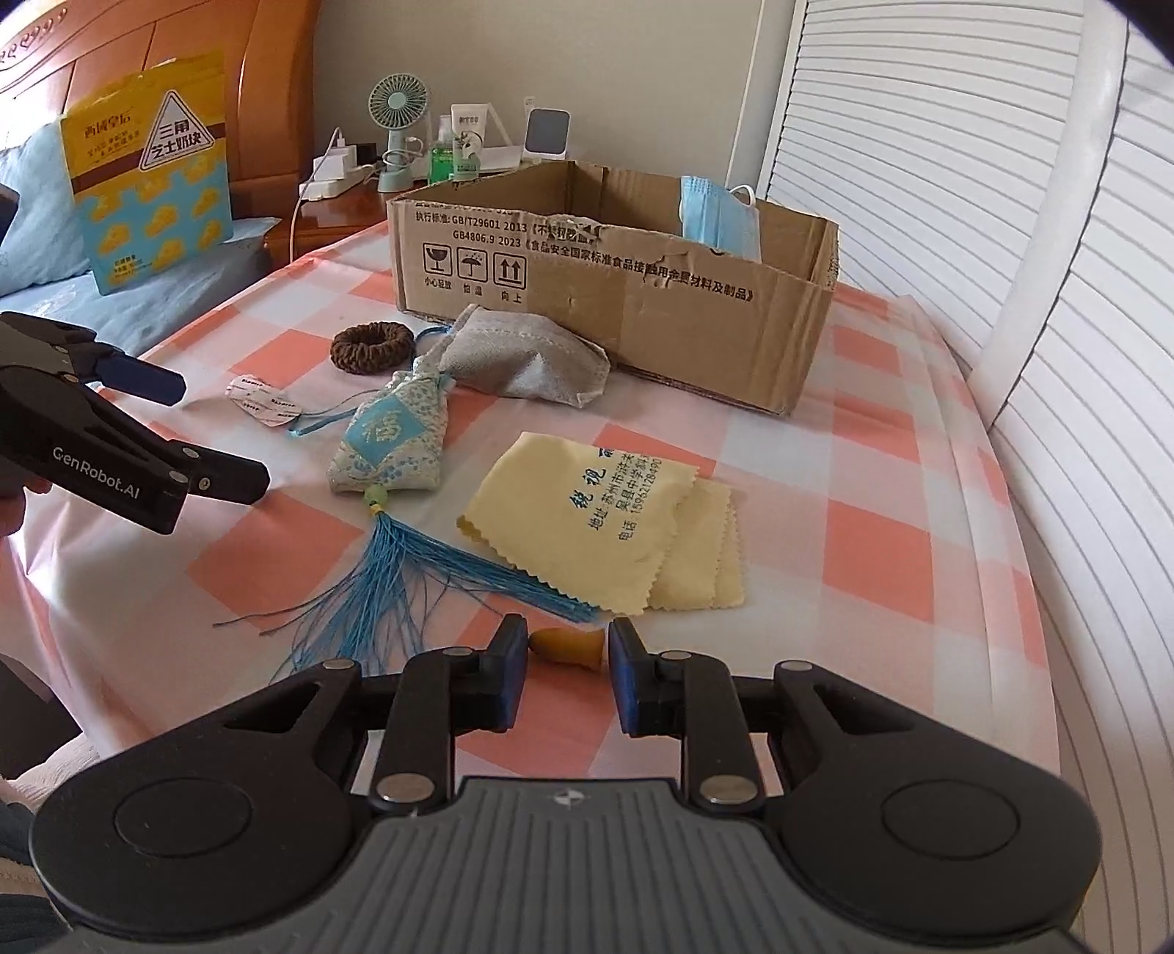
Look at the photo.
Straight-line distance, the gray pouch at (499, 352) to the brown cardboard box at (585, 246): 6.9 cm.
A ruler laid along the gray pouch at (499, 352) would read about 9.1 cm.
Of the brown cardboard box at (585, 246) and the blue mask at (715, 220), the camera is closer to the brown cardboard box.
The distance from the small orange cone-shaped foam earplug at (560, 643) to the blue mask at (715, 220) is 27.3 cm.
